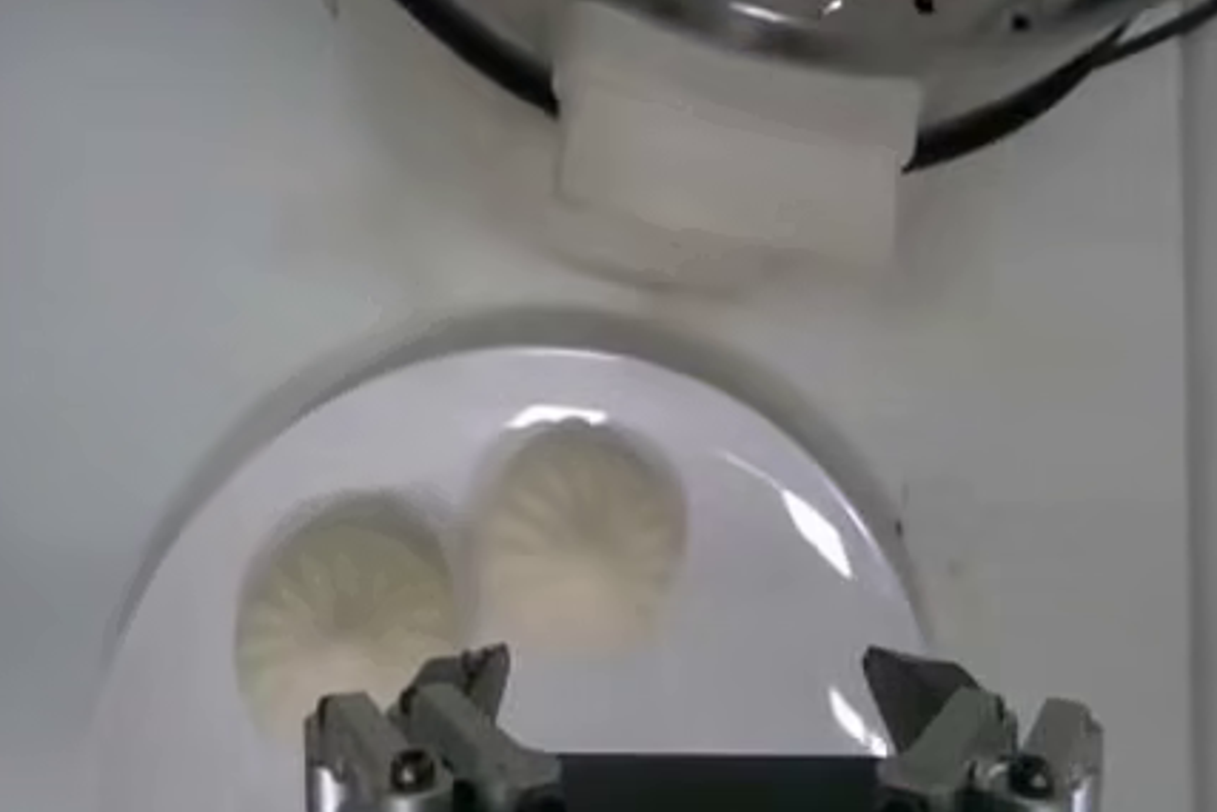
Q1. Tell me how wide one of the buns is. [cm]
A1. Approx. 8.7 cm

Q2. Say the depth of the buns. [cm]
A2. Approx. 37.6 cm

